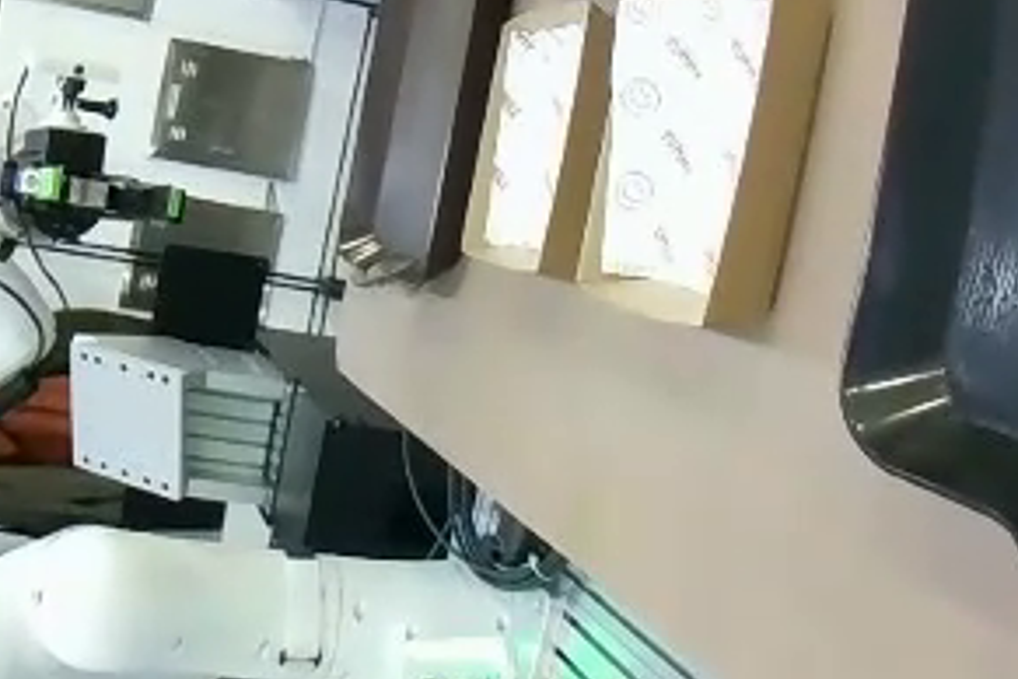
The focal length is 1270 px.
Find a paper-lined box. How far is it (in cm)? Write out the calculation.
Pixel: (554, 145)
Edge pixels: (518, 266), (567, 5)
Apparent size = sqrt((567 - 518)^2 + (266 - 5)^2) = 266 px
Physical size ≈ 14.8 cm
Distance = focal length * physical size / apparent size = 1270 * 14.8 / 266 = 70.7 cm
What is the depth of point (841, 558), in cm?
41.9
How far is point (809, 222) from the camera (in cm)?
46.4
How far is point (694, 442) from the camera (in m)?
0.529
